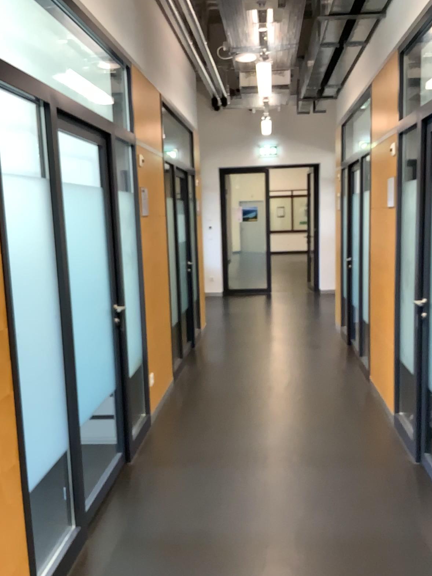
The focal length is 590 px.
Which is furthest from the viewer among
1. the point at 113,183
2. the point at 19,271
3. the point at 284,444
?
the point at 284,444

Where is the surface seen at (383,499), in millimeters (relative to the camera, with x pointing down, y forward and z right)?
(1142, 3146, 902)

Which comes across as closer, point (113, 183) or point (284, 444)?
point (113, 183)

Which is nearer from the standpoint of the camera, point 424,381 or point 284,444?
point 424,381

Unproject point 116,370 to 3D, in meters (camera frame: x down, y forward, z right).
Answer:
(0.52, 3.72, -0.63)

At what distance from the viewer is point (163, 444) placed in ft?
13.3

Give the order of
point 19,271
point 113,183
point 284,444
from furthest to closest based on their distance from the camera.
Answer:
point 284,444 → point 113,183 → point 19,271

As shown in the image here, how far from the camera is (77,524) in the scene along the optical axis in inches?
111

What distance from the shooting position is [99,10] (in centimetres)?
342

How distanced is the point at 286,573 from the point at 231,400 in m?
2.42

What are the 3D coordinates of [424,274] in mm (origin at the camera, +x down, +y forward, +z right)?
(-89, 3703, 1318)

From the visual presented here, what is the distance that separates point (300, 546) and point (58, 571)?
1093 mm

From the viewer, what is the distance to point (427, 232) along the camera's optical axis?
11.9ft

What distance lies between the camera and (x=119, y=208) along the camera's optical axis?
359cm

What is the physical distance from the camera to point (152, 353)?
16.0 ft

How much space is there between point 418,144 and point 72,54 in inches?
104

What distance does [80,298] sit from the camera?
389 cm

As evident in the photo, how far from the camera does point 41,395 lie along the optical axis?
7.94 ft

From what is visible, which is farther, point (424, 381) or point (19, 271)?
point (424, 381)

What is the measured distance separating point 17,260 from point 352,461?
2412mm

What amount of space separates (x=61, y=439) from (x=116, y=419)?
1.09 m

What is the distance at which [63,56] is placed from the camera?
175 inches

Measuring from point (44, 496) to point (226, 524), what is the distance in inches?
38.9
